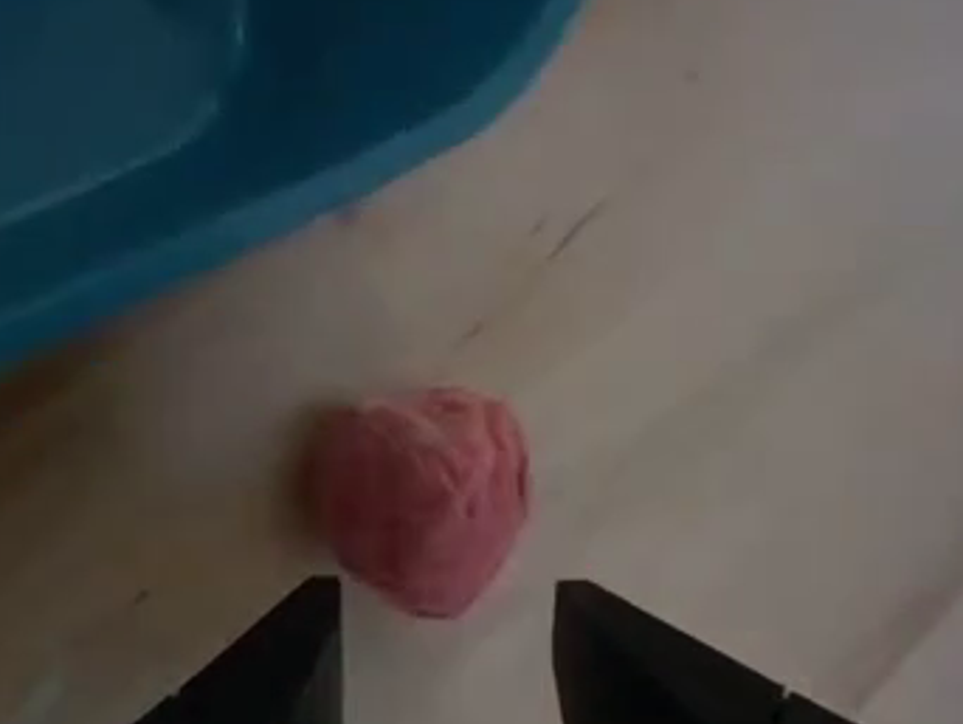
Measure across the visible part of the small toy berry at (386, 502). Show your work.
True span ~ 3.1 cm
Endpoints: (299, 502), (527, 502)
Apparent span = 527 - 299 = 228 px
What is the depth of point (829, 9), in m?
0.154
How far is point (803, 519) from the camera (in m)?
0.164
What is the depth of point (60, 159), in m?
0.107
